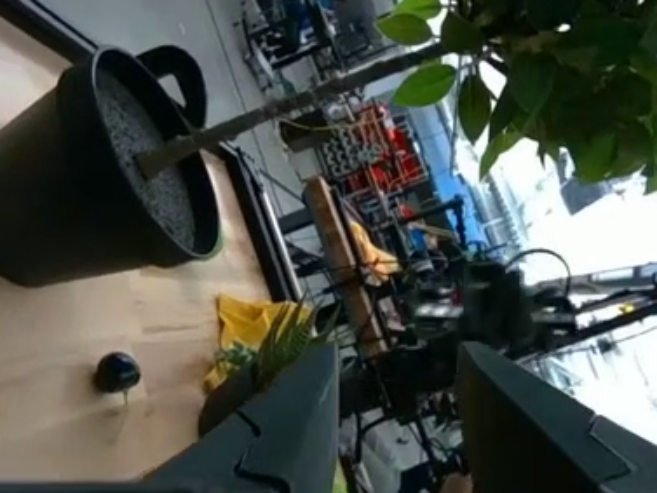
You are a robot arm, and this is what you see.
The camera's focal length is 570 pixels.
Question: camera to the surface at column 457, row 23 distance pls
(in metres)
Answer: 0.285 m

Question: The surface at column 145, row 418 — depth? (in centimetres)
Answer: 37.7 cm

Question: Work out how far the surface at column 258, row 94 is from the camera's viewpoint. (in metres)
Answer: 5.438 m

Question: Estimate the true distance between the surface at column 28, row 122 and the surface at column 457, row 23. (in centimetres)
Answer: 21.5 cm

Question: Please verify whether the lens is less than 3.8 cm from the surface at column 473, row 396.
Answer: Nope

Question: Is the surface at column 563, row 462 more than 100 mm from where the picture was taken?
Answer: Nope

